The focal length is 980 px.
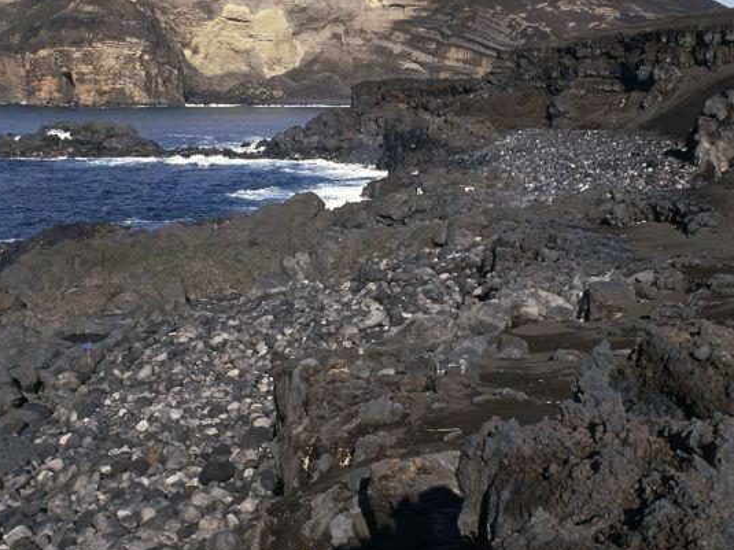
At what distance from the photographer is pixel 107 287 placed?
1566cm

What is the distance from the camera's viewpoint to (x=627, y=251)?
13.9 meters

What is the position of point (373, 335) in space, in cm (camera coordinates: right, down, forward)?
(9, 69, 1137)

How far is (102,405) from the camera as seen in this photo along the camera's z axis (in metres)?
10.2

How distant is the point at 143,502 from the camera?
7.82 meters

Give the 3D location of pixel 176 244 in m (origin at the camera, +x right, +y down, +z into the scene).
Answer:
(-3.13, -0.51, 16.64)

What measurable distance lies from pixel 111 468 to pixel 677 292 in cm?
627

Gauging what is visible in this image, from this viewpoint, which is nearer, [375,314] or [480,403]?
[480,403]

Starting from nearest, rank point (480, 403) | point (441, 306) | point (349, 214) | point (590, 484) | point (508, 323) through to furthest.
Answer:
point (590, 484) < point (480, 403) < point (508, 323) < point (441, 306) < point (349, 214)

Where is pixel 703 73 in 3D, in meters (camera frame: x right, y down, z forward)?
(10.80, -6.48, 30.50)

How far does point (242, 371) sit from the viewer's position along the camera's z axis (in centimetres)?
1050

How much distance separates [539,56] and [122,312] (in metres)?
27.4

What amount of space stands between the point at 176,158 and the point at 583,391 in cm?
4290

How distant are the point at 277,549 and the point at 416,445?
133 cm

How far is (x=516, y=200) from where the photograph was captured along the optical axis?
20.8 meters

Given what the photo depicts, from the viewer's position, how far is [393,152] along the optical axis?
3919cm

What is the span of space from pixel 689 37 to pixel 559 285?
76.4ft

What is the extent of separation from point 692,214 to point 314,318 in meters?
6.38

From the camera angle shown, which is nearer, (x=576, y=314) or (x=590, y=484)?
(x=590, y=484)

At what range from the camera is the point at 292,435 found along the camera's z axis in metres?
7.67

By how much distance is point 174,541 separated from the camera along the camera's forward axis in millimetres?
7065

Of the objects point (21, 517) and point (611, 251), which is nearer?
point (21, 517)

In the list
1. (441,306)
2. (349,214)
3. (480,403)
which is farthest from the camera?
(349,214)
